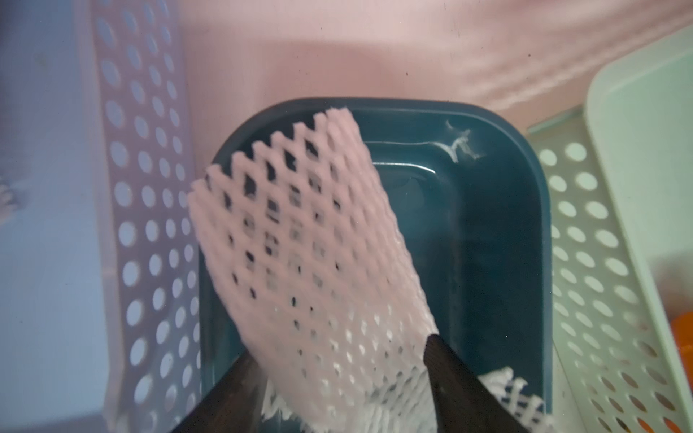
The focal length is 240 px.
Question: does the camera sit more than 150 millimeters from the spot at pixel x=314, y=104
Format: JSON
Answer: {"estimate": false}

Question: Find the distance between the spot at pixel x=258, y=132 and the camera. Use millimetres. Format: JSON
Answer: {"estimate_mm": 102}

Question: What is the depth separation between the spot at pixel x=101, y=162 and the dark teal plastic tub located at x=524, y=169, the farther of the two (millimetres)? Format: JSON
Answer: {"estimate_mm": 40}

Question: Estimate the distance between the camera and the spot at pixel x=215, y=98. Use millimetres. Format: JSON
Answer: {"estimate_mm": 160}

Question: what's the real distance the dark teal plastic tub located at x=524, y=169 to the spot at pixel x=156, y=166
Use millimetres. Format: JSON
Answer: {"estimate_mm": 178}

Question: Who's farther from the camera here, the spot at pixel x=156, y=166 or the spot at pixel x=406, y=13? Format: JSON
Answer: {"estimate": "spot at pixel x=406, y=13"}

